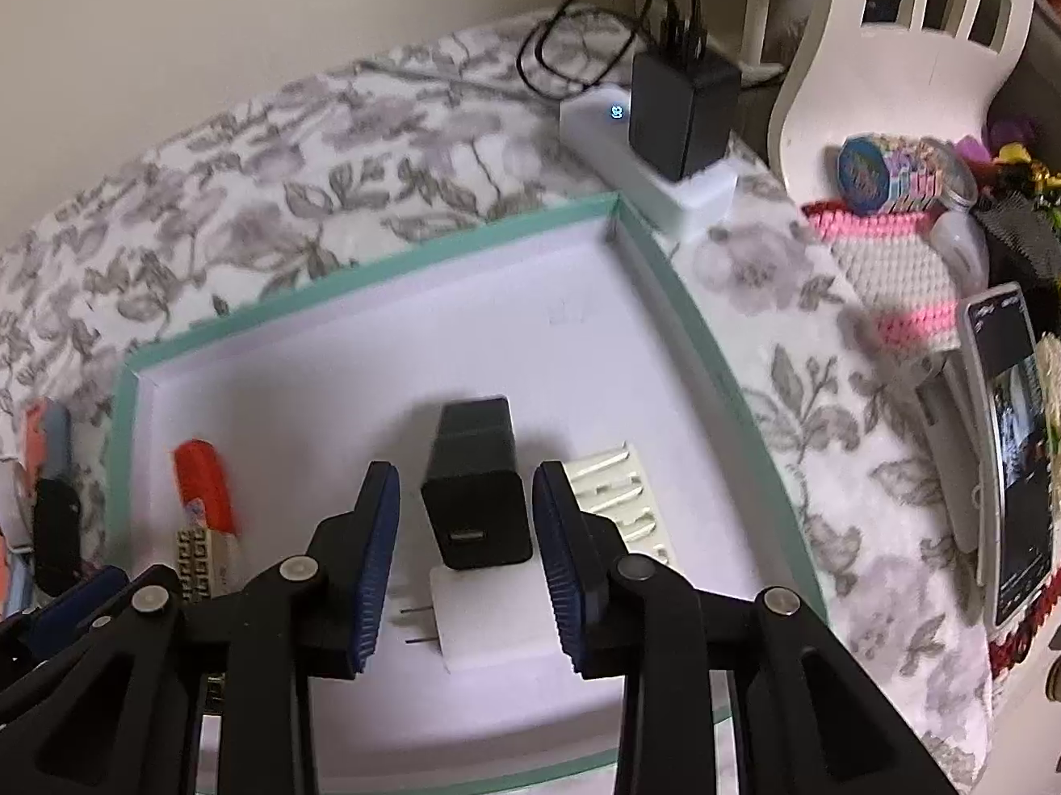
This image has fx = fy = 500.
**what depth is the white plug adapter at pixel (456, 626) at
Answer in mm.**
150 mm

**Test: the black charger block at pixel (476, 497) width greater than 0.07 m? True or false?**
False

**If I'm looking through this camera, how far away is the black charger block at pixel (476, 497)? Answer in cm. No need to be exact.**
15 cm

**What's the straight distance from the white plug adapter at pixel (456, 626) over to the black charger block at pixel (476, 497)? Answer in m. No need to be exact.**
0.05 m

